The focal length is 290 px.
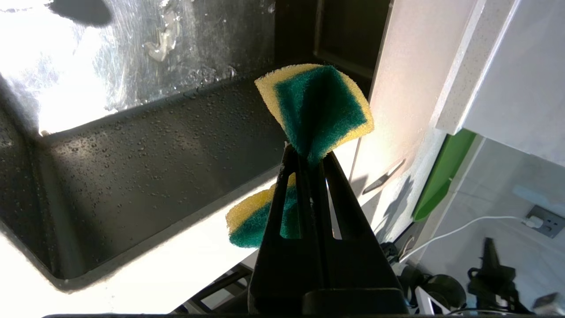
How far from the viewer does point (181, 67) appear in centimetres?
39.7

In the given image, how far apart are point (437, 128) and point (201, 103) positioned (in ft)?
1.647

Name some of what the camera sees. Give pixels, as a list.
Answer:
- yellow-and-green scrubbing sponge [315, 110]

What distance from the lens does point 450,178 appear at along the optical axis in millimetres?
1055

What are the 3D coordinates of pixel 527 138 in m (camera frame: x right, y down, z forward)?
(0.450, -0.045, 0.528)

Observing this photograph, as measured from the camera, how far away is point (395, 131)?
490 mm

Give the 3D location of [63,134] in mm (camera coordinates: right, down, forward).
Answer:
(-256, -33, 333)

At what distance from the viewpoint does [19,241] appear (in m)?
0.173

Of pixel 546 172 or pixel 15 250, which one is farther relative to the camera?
pixel 546 172

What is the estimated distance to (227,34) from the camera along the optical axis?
0.423 metres

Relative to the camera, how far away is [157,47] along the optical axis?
0.366 meters

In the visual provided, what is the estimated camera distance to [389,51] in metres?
0.348

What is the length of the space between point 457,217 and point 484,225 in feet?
0.289

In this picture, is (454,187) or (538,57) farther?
(454,187)

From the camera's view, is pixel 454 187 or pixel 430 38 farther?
pixel 454 187

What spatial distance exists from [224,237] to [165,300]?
3.15 inches

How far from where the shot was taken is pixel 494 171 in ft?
3.215

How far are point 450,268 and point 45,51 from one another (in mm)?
1477
